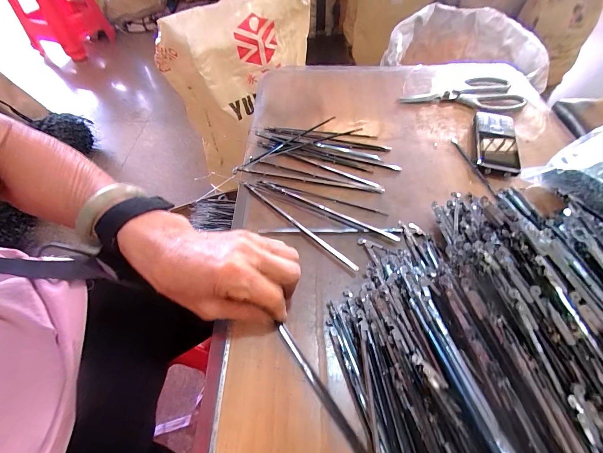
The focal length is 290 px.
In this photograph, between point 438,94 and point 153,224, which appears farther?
point 438,94

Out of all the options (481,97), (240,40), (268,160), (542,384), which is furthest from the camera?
(240,40)

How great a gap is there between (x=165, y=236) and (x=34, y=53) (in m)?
2.526

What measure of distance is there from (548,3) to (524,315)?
182.0cm

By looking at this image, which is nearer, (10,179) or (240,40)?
(10,179)

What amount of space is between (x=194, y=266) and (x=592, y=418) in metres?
0.271

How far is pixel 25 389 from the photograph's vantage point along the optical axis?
23.7 centimetres

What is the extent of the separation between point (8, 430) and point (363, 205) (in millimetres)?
373

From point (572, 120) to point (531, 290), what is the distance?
0.407m

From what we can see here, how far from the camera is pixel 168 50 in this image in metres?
0.656

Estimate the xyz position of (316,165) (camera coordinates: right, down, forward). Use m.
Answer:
(0.021, -0.083, 0.390)

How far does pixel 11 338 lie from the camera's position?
0.249 meters

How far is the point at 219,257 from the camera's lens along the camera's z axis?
0.221 meters

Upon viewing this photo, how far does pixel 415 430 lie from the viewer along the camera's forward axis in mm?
201

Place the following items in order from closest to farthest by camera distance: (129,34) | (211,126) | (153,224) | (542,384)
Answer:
1. (542,384)
2. (153,224)
3. (211,126)
4. (129,34)

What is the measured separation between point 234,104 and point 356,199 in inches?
21.55

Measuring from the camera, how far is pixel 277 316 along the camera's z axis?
249 millimetres

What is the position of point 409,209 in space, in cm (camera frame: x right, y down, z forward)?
(13.0, -2.1, 34.7)

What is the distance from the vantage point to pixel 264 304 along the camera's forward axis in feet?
0.760

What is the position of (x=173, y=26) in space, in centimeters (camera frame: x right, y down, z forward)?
(-26.6, -41.3, 59.5)

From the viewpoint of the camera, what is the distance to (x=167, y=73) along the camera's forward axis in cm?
76.0

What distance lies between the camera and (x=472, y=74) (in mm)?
511

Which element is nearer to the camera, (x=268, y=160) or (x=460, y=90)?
(x=268, y=160)
